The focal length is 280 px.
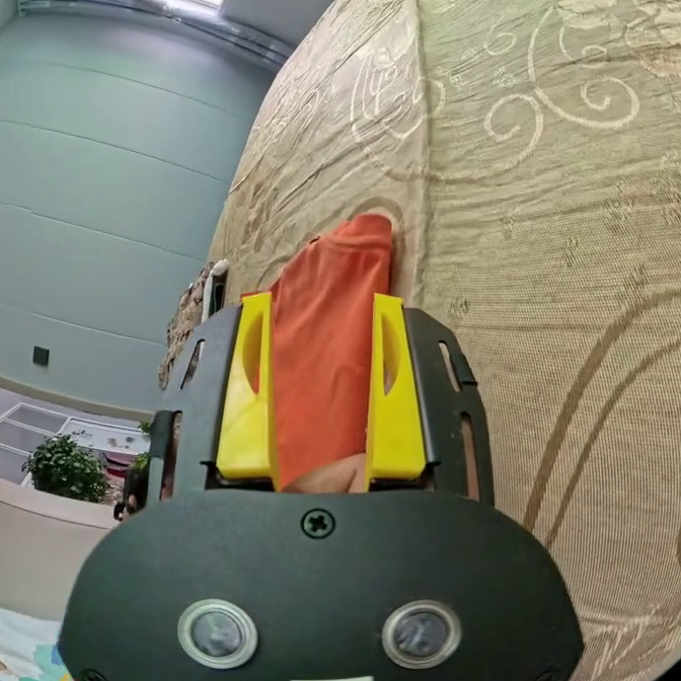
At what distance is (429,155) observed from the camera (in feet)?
0.84

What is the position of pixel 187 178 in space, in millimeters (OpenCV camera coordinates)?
(-1256, -1307, 1885)

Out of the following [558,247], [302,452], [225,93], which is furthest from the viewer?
[225,93]

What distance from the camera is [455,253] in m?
0.23

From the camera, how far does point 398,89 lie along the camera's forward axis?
312 millimetres

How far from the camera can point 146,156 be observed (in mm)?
1650

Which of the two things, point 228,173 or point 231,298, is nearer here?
point 231,298

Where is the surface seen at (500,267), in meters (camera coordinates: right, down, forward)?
(0.121, -0.053, 0.191)

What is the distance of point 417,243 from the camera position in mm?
252

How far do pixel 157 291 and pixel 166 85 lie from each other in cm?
192.5

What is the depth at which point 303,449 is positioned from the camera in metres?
0.31

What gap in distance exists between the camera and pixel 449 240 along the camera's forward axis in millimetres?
230

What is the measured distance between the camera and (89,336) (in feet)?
5.29

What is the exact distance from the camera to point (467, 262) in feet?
0.70

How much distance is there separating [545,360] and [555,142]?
17.0 centimetres

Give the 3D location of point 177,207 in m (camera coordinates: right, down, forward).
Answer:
(-1.303, -1.043, 1.878)

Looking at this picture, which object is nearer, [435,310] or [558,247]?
[558,247]

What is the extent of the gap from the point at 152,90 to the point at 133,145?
622 millimetres

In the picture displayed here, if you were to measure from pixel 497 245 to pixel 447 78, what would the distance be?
248mm

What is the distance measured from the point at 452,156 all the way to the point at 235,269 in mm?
779

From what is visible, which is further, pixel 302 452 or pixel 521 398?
pixel 302 452

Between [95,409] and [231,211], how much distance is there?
1.87 m

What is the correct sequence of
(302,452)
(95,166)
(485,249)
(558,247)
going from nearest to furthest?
(558,247), (485,249), (302,452), (95,166)
